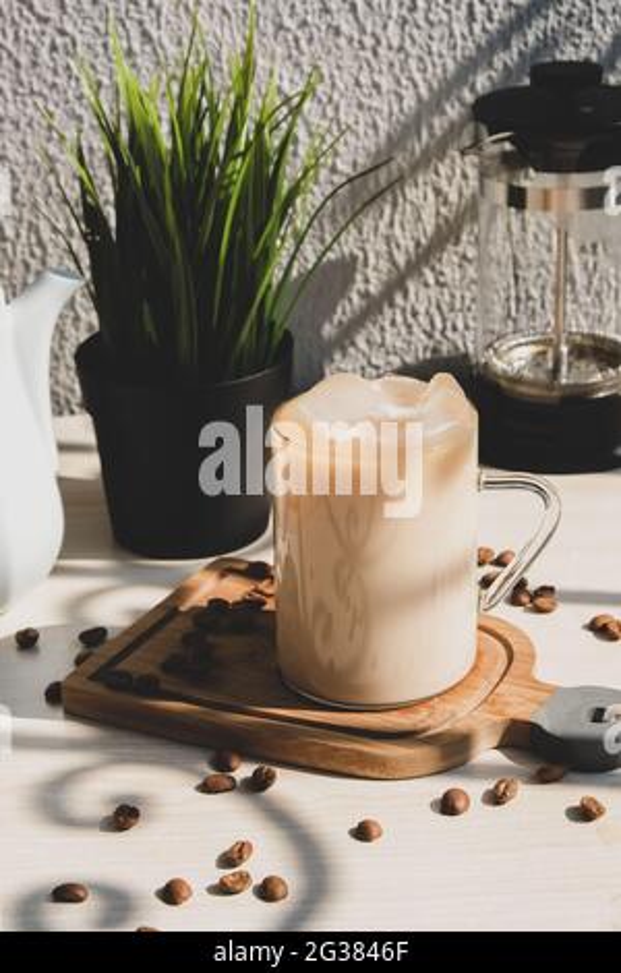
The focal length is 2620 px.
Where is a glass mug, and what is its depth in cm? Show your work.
Location: (383, 562)
Endpoints: (371, 706), (400, 379)
Size in the image = √((400 - 371)² + (706 - 379)²) = 328 px
Real size ≈ 12.9 cm
Depth = focal length · real size / size in the image = 2620 · 12.9 / 328 = 103.0 cm
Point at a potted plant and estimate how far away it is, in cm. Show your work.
Location: (191, 282)
Endpoints: (170, 555), (195, 25)
Size in the image = √((195 - 170)² + (555 - 25)²) = 531 px
Real size ≈ 23.4 cm
Depth = focal length · real size / size in the image = 2620 · 23.4 / 531 = 115.5 cm
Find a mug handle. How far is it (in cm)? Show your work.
Location: (537, 537)
Endpoints: (489, 609), (530, 475)
Size in the image = √((530 - 489)² + (609 - 475)²) = 140 px
Real size ≈ 5.7 cm
Depth = focal length · real size / size in the image = 2620 · 5.7 / 140 = 106.7 cm
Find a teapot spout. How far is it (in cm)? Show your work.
Location: (40, 342)
Endpoints: (46, 272), (52, 466)
Size in the image = √((52 - 46)² + (466 - 272)²) = 194 px
Real size ≈ 8.3 cm
Depth = focal length · real size / size in the image = 2620 · 8.3 / 194 = 112.1 cm
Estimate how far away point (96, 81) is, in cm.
126.6
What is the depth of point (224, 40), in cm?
126.9
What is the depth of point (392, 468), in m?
1.00
